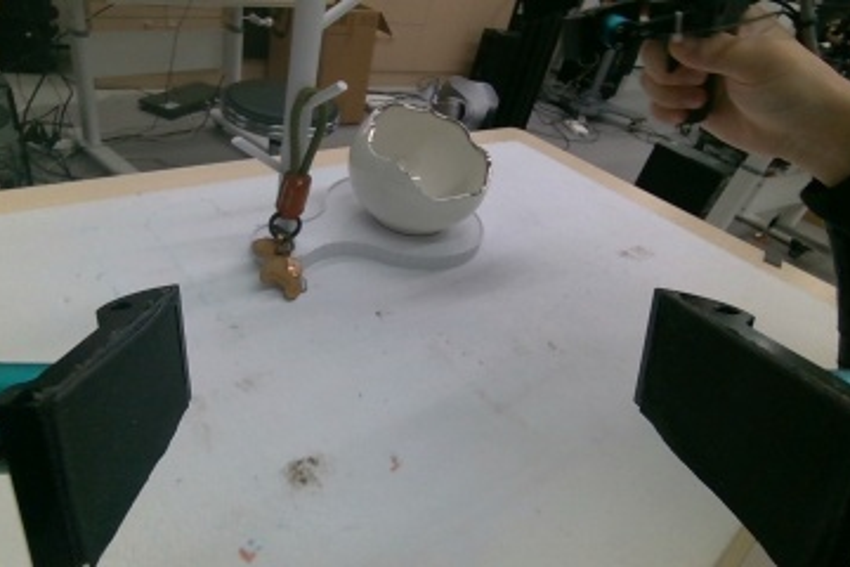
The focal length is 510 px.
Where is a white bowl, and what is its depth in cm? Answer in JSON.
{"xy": [419, 159], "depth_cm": 52.8}
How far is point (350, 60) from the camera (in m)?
2.456
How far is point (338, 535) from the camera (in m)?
0.267
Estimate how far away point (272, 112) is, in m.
1.268
